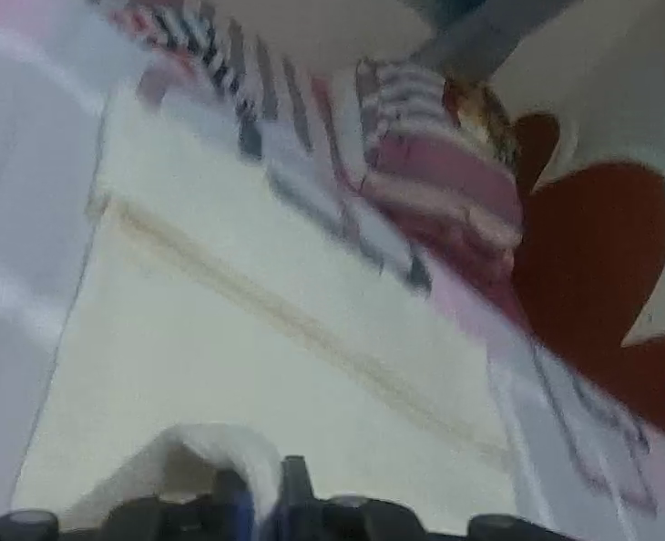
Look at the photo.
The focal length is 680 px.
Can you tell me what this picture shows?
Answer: A blurry, tilted view shows a cream cloth laid on a pale surface, with striped and pink fabric and a large reddish-brown shape behind it and dark gripper parts along the bottom edge.
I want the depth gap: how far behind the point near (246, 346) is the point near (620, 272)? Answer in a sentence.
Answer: The point near (620, 272) sits deeper in the scene than the point near (246, 346), by 1.3 meters.
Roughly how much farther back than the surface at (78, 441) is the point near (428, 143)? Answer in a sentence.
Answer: The depth of the point near (428, 143) minus the depth of the surface at (78, 441) comes out to 1.4 meters.
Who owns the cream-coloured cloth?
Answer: The photo can't tell me who owns it.
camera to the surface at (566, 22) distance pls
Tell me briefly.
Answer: The surface at (566, 22) is at a depth of 2.2 meters.
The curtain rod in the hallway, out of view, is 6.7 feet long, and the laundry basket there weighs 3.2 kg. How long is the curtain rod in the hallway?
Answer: 6.7 feet
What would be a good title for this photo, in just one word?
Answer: Fabrics
